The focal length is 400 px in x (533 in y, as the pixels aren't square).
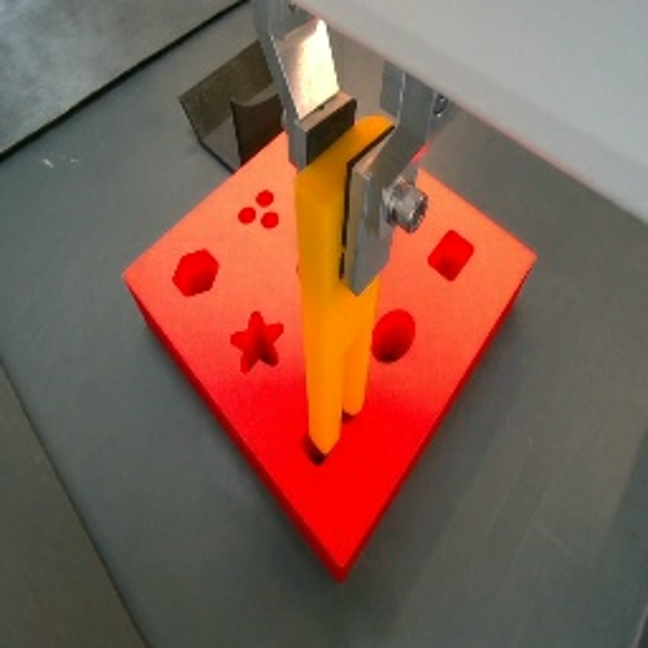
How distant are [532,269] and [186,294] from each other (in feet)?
1.014

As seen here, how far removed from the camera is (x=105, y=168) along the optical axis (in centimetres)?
43.3

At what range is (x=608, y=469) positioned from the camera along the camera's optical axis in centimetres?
28.5

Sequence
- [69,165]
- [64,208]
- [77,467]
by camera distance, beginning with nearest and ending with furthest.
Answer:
[77,467]
[64,208]
[69,165]

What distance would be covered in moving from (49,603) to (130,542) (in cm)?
5.3

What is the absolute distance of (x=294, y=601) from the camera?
25.4 cm

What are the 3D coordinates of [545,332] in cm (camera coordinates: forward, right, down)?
(33.4, 19.5, 0.4)

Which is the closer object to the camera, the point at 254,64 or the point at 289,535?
the point at 289,535

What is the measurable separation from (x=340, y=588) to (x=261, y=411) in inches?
3.97

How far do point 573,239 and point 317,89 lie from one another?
0.355 metres

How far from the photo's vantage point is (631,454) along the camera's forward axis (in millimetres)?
289

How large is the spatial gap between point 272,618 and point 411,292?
191 mm

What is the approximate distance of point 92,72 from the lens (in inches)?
18.95

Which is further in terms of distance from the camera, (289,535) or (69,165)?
(69,165)

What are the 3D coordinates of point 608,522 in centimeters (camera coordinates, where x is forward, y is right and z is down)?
(27.0, 20.1, 10.1)

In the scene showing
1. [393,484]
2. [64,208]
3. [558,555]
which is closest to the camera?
[393,484]

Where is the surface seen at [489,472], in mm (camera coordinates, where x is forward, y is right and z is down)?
(286, 126, 79)

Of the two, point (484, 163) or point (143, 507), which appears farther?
point (484, 163)

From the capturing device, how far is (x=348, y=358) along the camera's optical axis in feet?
0.686

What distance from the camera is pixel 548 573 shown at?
258 millimetres

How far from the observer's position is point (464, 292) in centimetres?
29.2

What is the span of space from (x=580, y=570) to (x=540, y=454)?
0.060 meters

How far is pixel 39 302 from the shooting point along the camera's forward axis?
358 mm
